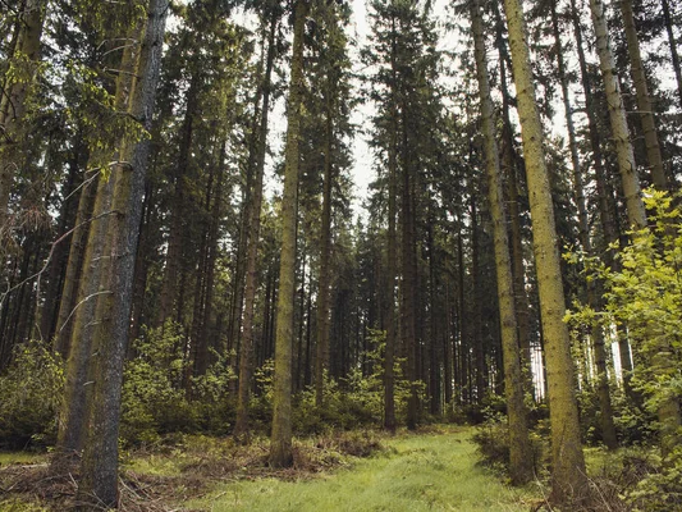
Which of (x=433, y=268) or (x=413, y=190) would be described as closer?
(x=413, y=190)

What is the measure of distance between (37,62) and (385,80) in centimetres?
1543

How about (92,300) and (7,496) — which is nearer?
(7,496)

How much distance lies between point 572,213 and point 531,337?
23.2 meters

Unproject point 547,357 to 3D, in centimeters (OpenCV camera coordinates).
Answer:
(272, 134, 609)

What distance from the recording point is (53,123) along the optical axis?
781cm

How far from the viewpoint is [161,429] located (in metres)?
14.1

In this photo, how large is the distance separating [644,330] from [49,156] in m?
8.85

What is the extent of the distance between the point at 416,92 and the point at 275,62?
6.62m

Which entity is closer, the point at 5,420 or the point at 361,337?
the point at 5,420

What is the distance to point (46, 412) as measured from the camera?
11293mm

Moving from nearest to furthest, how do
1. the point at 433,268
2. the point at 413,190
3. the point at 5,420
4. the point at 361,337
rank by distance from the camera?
1. the point at 5,420
2. the point at 413,190
3. the point at 433,268
4. the point at 361,337

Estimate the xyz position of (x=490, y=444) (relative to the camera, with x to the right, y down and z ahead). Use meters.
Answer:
(3.24, 4.08, 9.99)

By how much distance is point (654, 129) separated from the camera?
325 inches

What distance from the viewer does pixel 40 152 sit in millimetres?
8351

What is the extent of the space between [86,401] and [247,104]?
39.1ft

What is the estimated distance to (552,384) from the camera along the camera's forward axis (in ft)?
19.7

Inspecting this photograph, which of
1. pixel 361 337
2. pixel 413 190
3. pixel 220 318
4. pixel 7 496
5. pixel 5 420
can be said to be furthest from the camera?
pixel 361 337

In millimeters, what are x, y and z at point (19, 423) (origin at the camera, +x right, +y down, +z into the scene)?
(-7630, 3968, 11055)

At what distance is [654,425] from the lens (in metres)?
5.09

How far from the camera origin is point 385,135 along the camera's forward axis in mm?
21361

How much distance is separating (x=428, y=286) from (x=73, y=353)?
28261 mm

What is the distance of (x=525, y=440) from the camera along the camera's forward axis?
834 centimetres
